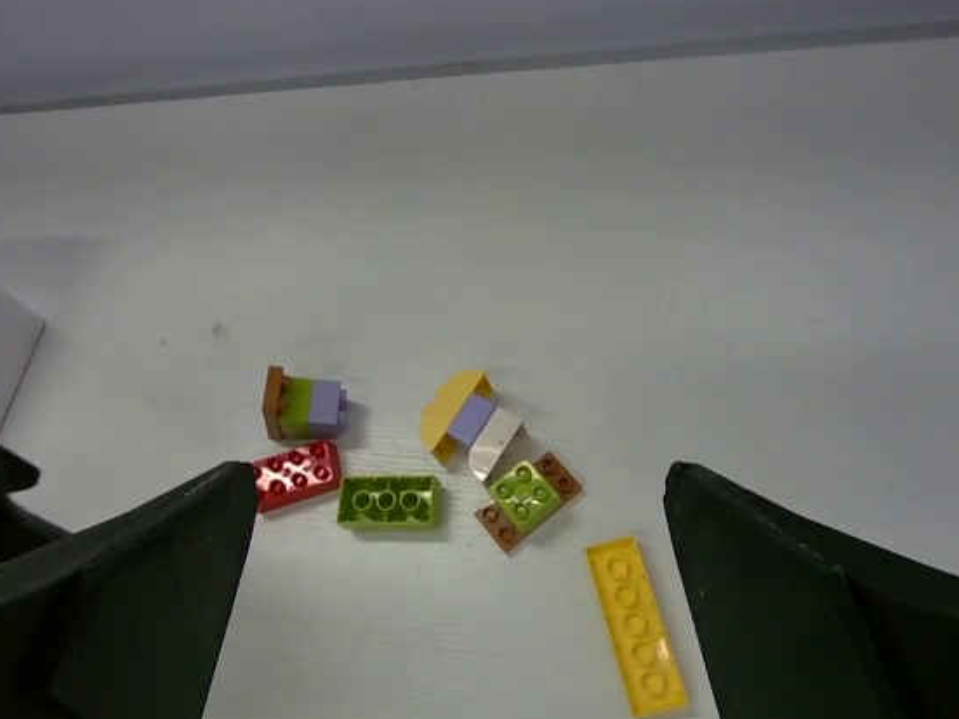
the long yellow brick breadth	0.030 m.
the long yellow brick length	0.096 m.
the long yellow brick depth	0.386 m.
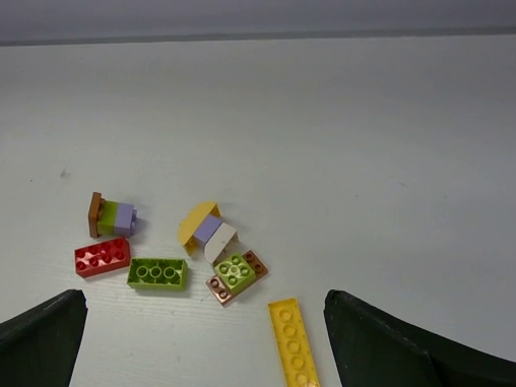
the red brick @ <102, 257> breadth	0.035 m.
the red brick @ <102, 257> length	0.067 m.
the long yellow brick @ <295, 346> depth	0.399 m.
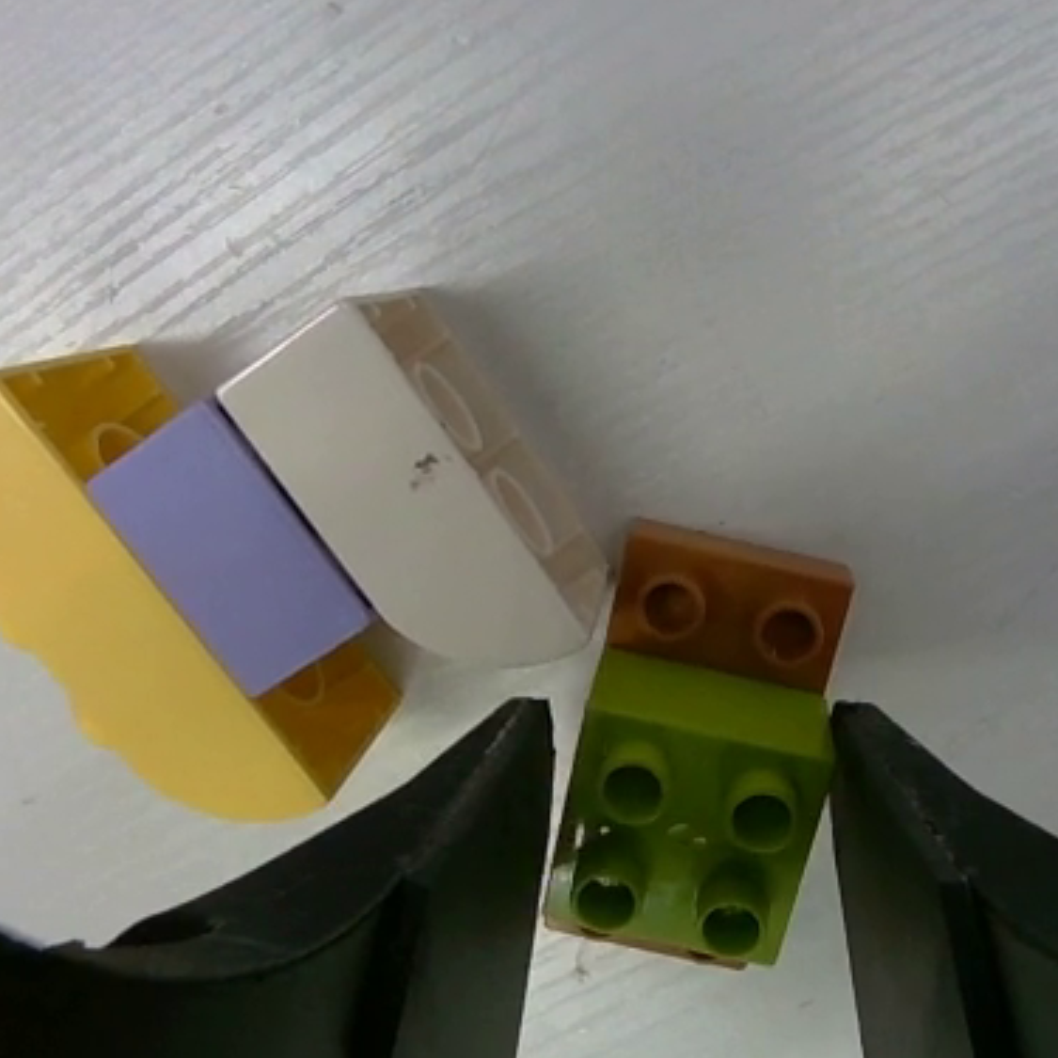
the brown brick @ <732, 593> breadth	0.017 m.
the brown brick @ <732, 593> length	0.030 m.
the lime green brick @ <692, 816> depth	0.136 m.
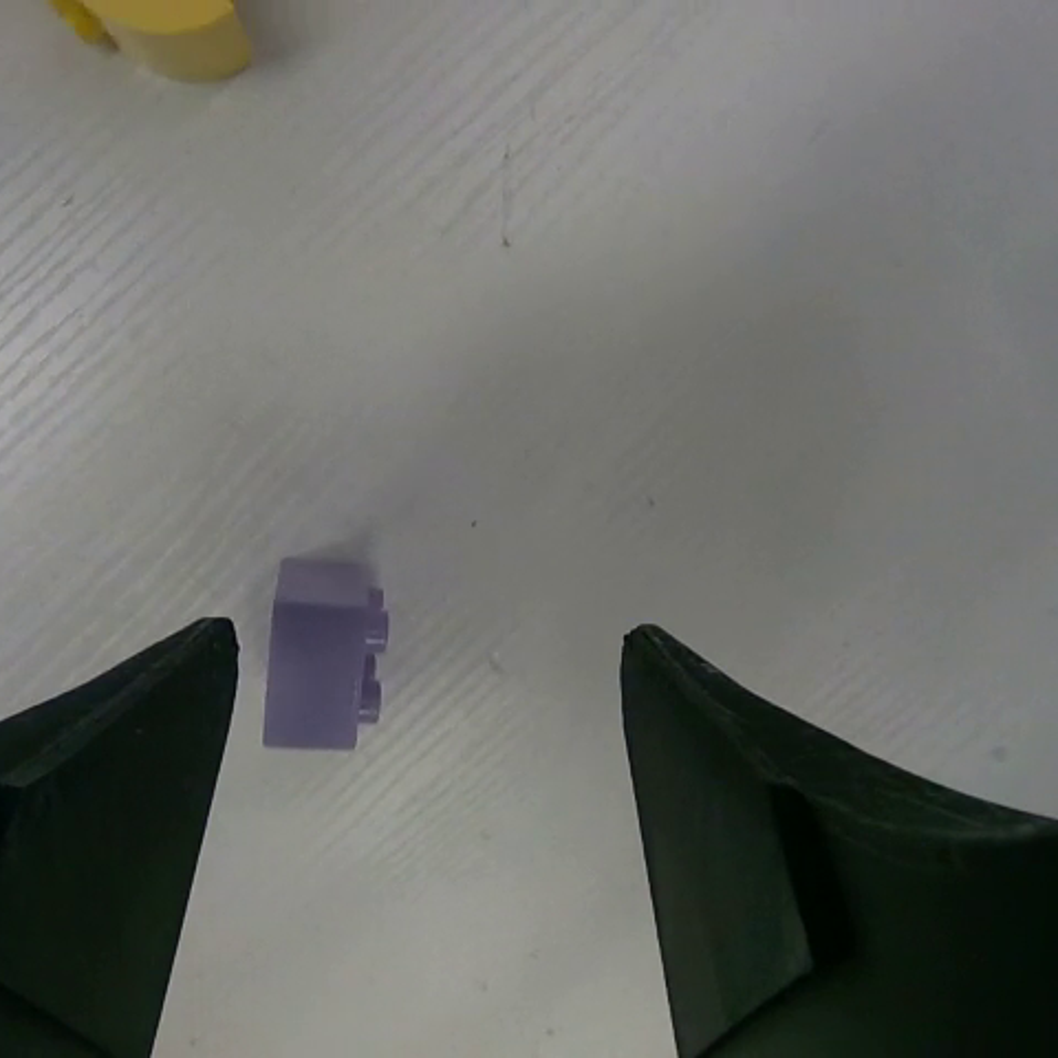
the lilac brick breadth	0.022 m.
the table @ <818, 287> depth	0.198 m.
